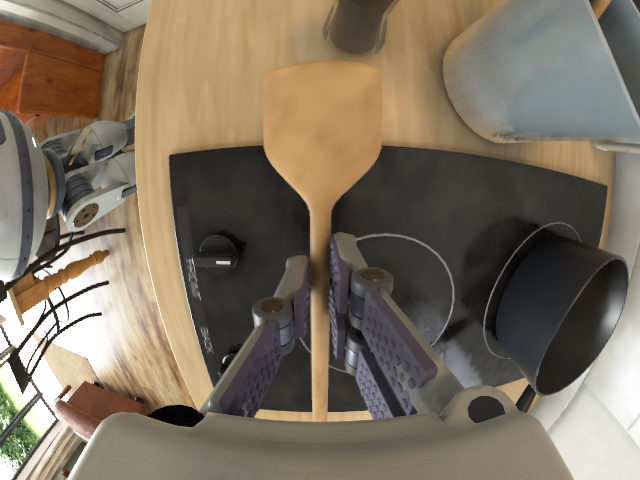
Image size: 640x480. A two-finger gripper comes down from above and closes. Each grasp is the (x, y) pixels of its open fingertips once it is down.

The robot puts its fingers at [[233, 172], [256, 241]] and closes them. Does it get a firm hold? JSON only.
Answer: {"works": false, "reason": "misses"}

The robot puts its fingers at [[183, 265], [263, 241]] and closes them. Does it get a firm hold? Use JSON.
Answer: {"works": true}

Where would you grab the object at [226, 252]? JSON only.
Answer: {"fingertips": [[190, 259], [253, 246]]}

